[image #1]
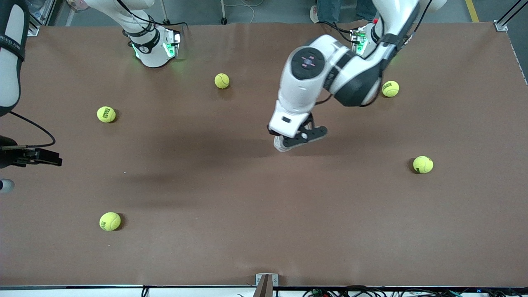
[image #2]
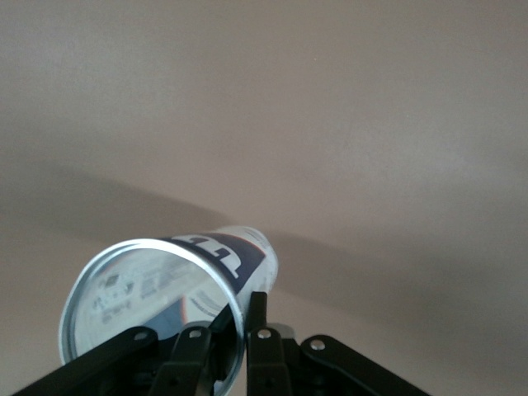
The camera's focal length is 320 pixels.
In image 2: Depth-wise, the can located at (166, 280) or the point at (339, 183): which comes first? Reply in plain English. The can located at (166, 280) is closest.
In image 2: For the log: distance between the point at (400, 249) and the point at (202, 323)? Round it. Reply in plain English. Close to 14 in.
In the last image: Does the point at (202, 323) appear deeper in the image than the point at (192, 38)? No.
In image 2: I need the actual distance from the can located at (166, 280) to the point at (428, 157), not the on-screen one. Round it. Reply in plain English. Approximately 14 in.
